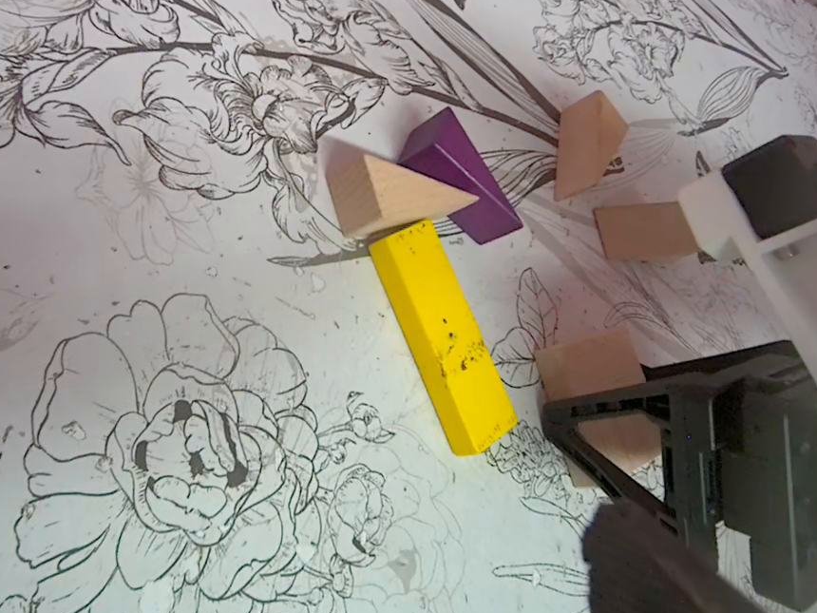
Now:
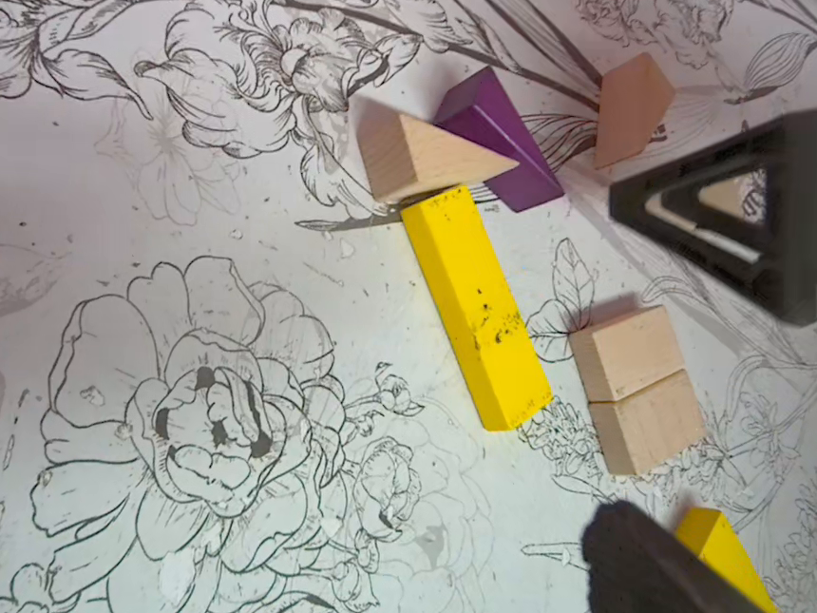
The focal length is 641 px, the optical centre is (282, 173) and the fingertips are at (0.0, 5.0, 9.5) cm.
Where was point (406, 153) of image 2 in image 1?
[371, 191]
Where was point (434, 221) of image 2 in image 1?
[400, 255]
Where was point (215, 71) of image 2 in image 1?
[189, 118]
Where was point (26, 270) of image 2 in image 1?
[9, 311]
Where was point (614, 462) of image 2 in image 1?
[580, 484]
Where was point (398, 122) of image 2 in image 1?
[363, 162]
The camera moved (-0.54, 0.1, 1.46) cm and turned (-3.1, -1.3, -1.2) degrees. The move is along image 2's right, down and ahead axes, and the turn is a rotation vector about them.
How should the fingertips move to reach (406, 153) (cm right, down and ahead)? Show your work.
Same point in image 1: (371, 191)
Lens distortion: small
Without the rotation = (371, 191) rotated by (3.1, 1.3, 1.2) degrees = (386, 158)
Parallax in x = 386 − 406 = -20 px
Pixels from centre = 386 − 282 = 104 px
Depth = (focal length × move right − pixels from centre × move ahead) / parallax = (641 × (-0.54) − 104 × 1.46) / (-20) = (-346.14 − 151.84) / (-20) = -497.98 / (-20) = 24.9 cm
Right of the camera = (x − centre x) × depth / focal length = (406 − 282) × 24.9 / 641 = 4.8 cm
Down from the camera = (y − centre y) × depth / focal length = (153 − 173) × 24.9 / 641 = -0.8 cm
From the fingertips = (right, down, depth) − fingertips = (4.8, -0.8, 24.9) − (0.0, 5.0, 9.5) = (4.8, -5.8, 15.4) cm
If I closed now, would that point be between the fingertips? no
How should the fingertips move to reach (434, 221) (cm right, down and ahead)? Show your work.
Same point in image 1: (400, 255)
Lens distortion: small
Without the rotation = (400, 255) rotated by (3.1, 1.3, 1.2) degrees = (413, 223)
Parallax in x = 413 − 434 = -21 px
Pixels from centre = 413 − 282 = 131 px
Depth = (focal length × move right − pixels from centre × move ahead) / parallax = (641 × (-0.54) − 131 × 1.46) / (-21) = (-346.14 − 191.26) / (-21) = -537.4 / (-21) = 25.6 cm
Right of the camera = (x − centre x) × depth / focal length = (434 − 282) × 25.6 / 641 = 6.1 cm
Down from the camera = (y − centre y) × depth / focal length = (221 − 173) × 25.6 / 641 = 1.9 cm
From the fingertips = (right, down, depth) − fingertips = (6.1, 1.9, 25.6) − (0.0, 5.0, 9.5) = (6.1, -3.1, 16.1) cm
If I closed now, would that point be between the fingertips? no
